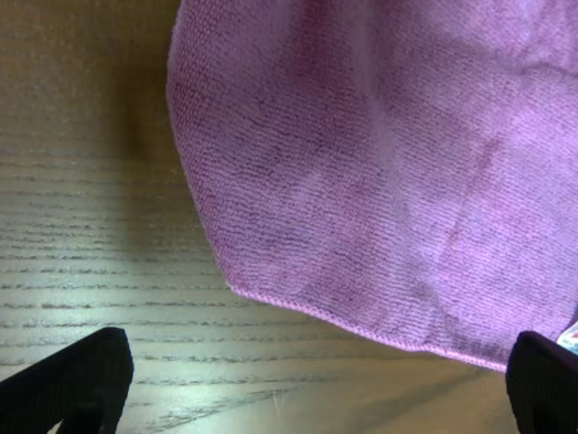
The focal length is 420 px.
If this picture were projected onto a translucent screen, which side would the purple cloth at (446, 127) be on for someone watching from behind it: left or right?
Left.

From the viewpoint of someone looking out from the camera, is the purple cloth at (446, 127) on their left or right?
Right.

